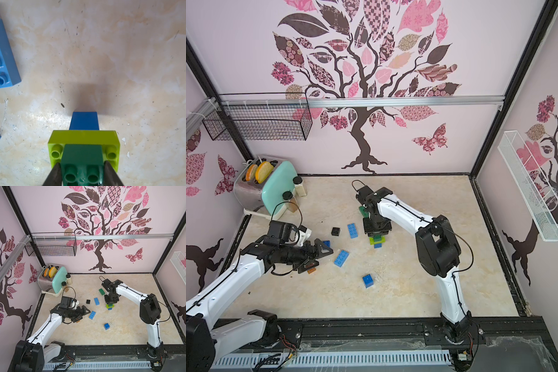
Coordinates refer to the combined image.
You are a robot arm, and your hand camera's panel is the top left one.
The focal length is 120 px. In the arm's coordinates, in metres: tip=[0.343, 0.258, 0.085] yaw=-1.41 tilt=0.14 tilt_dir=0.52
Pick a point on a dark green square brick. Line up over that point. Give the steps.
Dark green square brick: at (82, 162)
Spot straight below the gripper: (82, 168)
Offset right in the image ~ 0.001 m
Offset up in the image ~ 0.013 m
Image right, in the arm's axes = (cos(yaw), sin(yaw)) = (cos(-1.41), sin(-1.41)) = (0.160, -0.987)
Image up, in the arm's axes = (-sin(yaw), cos(yaw)) = (0.987, 0.160)
Move = offset right * image right + offset up * image up = 0.001 * (0.160, -0.987) + 0.013 * (0.987, 0.160) = (0.013, 0.001) m
Goal = tip + move = (0.343, 0.258) + (0.013, 0.001) = (0.356, 0.259) m
Length of the move = sqrt(0.013**2 + 0.001**2) = 0.013 m
Lined up before the move (within 0.02 m)? 0.013 < 0.02, so yes
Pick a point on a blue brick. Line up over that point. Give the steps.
Blue brick: at (84, 121)
Spot straight below the gripper: (82, 168)
Offset right in the image ~ 0.000 m
Offset up in the image ~ 0.013 m
Image right, in the arm's axes = (cos(yaw), sin(yaw)) = (cos(-1.41), sin(-1.41)) = (0.160, -0.987)
Image up, in the arm's axes = (-sin(yaw), cos(yaw)) = (0.987, 0.160)
Move = offset right * image right + offset up * image up = 0.000 * (0.160, -0.987) + 0.013 * (0.987, 0.160) = (0.013, 0.002) m
Goal = tip + move = (0.343, 0.258) + (0.013, 0.002) = (0.356, 0.260) m
Length of the move = sqrt(0.013**2 + 0.002**2) = 0.013 m
Lined up before the move (within 0.02 m)? 0.013 < 0.02, so yes
